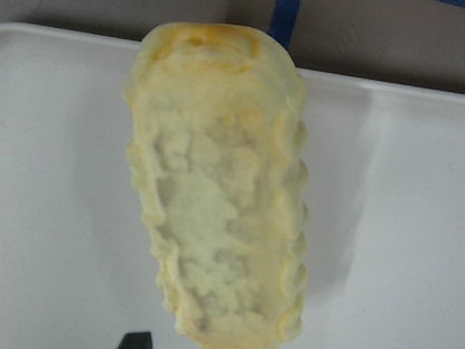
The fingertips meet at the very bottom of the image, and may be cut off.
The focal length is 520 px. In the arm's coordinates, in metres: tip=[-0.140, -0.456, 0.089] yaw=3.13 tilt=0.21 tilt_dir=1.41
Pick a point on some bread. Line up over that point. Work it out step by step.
Bread: pixel (216, 92)
Spot straight below the gripper: (303, 259)
Offset right in the picture ~ -0.030 m
Offset up in the picture ~ 0.070 m
Picture right, in the arm's axes = (cos(yaw), sin(yaw)) = (cos(3.13), sin(3.13)) = (-1.000, 0.012)
Picture up, in the arm's axes = (-sin(yaw), cos(yaw)) = (-0.012, -1.000)
Move = offset right * picture right + offset up * picture up = -0.030 * (-1.000, 0.012) + 0.070 * (-0.012, -1.000) = (0.029, -0.070) m
New position = tip + move = (-0.140, -0.456) + (0.029, -0.070) = (-0.111, -0.526) m
Distance to move = sqrt(0.029**2 + (-0.070)**2) = 0.076 m
Lined up to begin with (within 0.02 m)? 0.076 >= 0.02, so no
